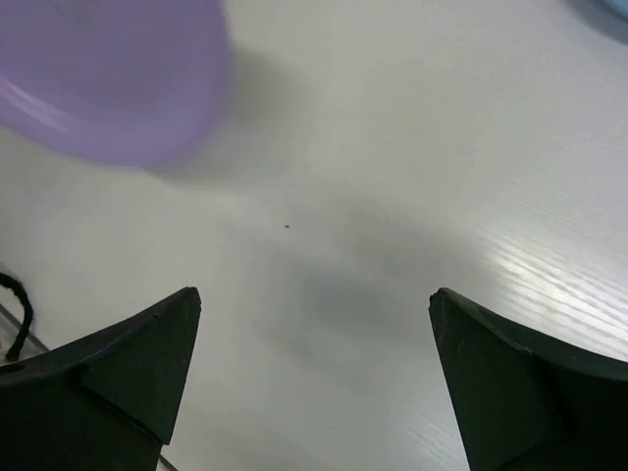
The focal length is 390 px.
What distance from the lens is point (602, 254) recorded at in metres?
0.250

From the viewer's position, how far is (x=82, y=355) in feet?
0.273

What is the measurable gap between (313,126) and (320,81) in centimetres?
3.9

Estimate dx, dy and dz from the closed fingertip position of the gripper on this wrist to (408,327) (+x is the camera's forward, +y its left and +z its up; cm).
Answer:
(14.1, -6.9, -4.4)

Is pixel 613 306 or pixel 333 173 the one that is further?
pixel 333 173

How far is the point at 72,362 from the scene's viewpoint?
0.079m

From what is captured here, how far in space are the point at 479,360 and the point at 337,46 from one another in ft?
0.977

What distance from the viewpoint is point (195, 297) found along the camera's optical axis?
0.145 m

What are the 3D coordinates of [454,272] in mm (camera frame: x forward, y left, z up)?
(281, -98, -23)

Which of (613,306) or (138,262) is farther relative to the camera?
(138,262)

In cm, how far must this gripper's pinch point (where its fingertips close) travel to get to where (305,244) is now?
17.6

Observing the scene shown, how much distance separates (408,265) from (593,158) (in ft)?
0.468

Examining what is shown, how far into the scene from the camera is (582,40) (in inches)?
10.35

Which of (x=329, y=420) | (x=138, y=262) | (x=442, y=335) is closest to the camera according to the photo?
(x=442, y=335)

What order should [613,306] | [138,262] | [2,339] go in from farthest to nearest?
[2,339]
[138,262]
[613,306]

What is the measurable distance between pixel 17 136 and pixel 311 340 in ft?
1.453

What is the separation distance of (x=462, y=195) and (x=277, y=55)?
8.10 inches

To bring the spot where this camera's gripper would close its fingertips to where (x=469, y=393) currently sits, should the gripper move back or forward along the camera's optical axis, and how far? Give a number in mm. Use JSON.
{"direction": "back", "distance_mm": 37}

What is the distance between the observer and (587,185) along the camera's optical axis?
10.08 inches

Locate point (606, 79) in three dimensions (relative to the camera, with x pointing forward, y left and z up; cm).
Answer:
(25.6, -19.2, 10.8)

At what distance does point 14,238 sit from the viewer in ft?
1.495

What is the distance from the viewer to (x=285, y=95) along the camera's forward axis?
340 mm

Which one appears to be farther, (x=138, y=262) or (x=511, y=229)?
(x=138, y=262)

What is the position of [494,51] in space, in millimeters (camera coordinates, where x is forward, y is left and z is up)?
(282, -128, 139)

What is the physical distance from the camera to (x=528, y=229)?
0.266 m

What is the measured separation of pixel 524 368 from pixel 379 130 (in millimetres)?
254

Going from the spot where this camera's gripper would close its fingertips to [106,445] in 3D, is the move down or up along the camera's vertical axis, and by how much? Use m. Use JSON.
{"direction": "down", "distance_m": 0.023}
